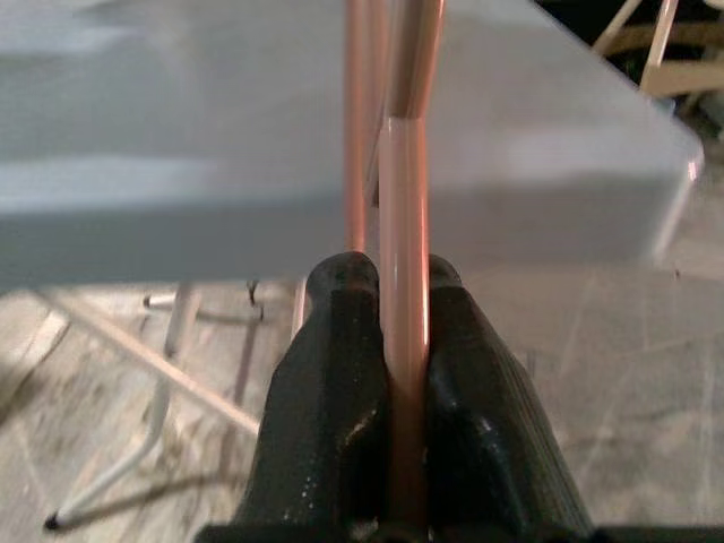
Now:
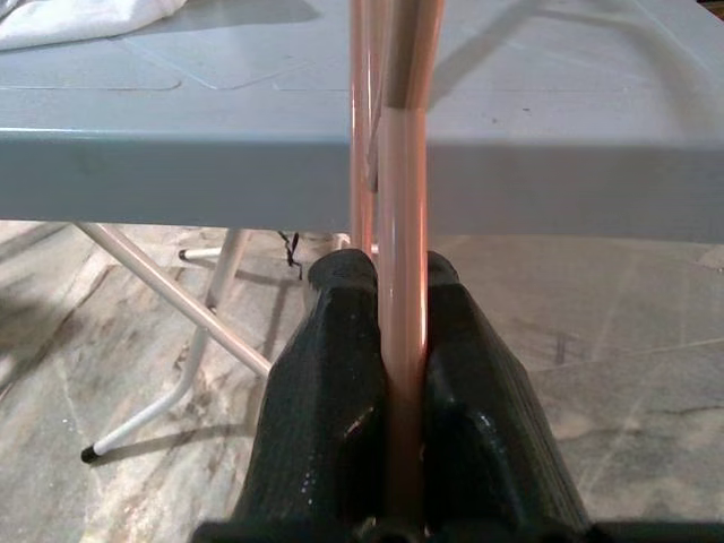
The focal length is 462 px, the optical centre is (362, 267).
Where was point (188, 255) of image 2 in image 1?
[152, 301]
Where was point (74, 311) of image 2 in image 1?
[33, 371]
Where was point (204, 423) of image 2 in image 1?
[176, 476]
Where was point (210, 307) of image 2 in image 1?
[172, 355]
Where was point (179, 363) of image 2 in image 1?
[146, 415]
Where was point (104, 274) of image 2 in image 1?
[66, 328]
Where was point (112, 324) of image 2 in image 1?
[76, 380]
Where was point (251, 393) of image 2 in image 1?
[224, 440]
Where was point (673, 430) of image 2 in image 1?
[645, 435]
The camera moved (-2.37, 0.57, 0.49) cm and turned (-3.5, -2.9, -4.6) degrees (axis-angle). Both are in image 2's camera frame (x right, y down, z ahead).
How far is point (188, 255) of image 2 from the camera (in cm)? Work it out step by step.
Same point in image 1: (152, 301)
Lens distortion: small
Without the rotation = (152, 301) rotated by (3.5, 2.9, 4.6) degrees = (179, 257)
Disparity in x = 179 - 188 = -9 px, too small to triangulate
Depth by eye ~ 113.9 cm
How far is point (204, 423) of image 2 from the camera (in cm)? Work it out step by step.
Same point in image 1: (176, 476)
Lens distortion: small
Without the rotation = (176, 476) rotated by (3.5, 2.9, 4.6) degrees = (192, 425)
Disparity in x = 192 - 204 = -12 px
Pixels from centre = 192 - 362 = -170 px
Depth = (focal length * move right - pixels from centre * move ahead) / disparity = (462 * (-2.37) - (-170) * 0.49) / (-12) = (-1094.94 - (-83.3)) / (-12) = -1011.64 / (-12) = 84.3 cm
